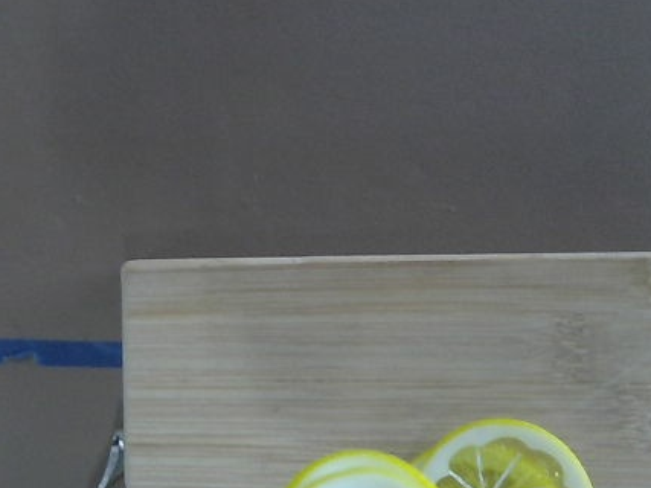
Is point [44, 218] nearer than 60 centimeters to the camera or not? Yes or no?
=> yes
